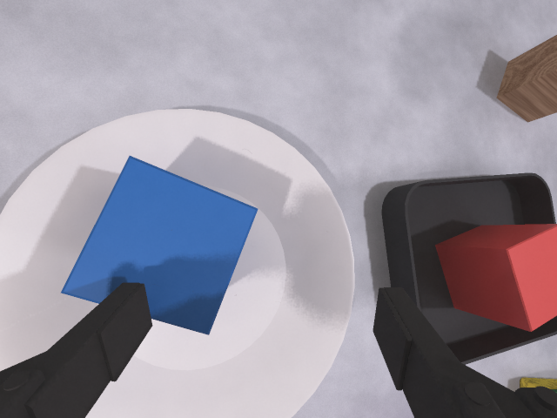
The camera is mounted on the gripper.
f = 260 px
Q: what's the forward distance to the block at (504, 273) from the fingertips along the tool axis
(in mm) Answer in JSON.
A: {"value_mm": 82}
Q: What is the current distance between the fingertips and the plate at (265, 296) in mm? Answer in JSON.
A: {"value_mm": 92}
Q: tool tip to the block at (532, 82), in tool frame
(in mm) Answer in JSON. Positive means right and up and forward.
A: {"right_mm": 239, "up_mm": 102, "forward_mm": 196}
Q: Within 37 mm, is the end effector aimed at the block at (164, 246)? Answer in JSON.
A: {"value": false}
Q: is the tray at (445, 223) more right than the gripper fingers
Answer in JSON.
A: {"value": true}
